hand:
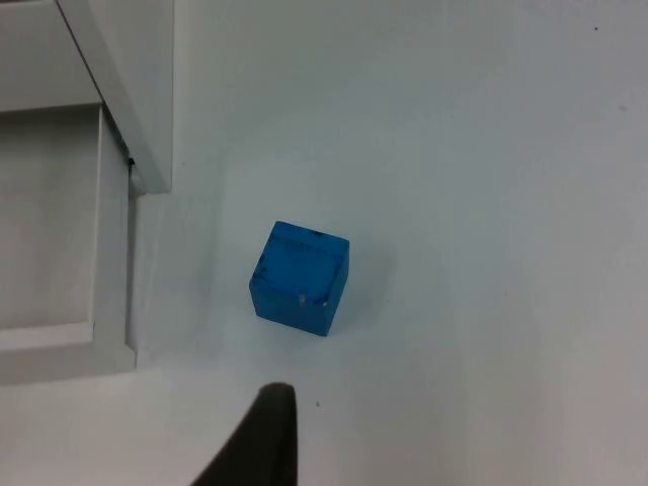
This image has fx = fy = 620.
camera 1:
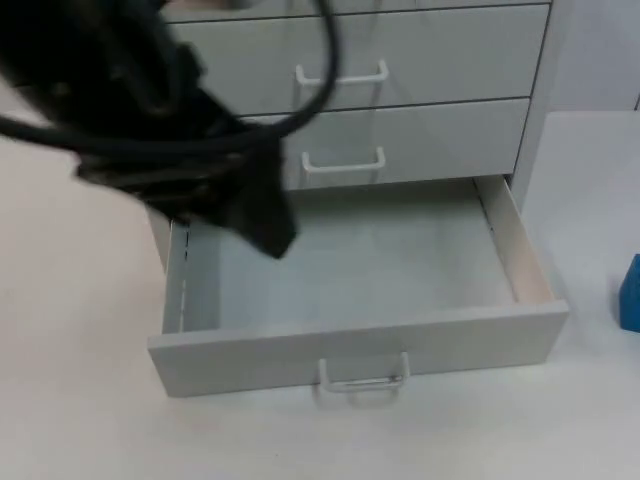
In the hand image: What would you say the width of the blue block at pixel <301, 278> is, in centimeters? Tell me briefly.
5.9cm, roughly.
